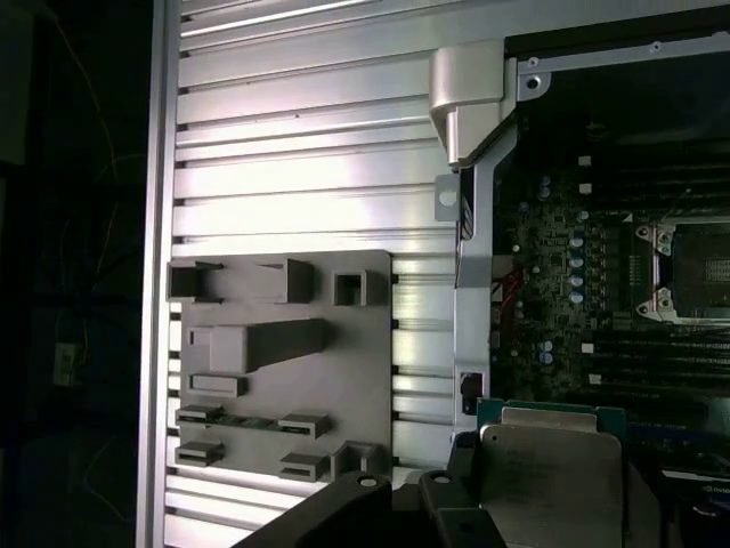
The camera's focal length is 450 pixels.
| distance from camera to pixel (267,243) (mm) | 393 |
| camera-nearest of pixel (689,87) and pixel (126,31) | pixel (689,87) |
| dist pixel (267,243) to pixel (689,87) (mm) | 304 |
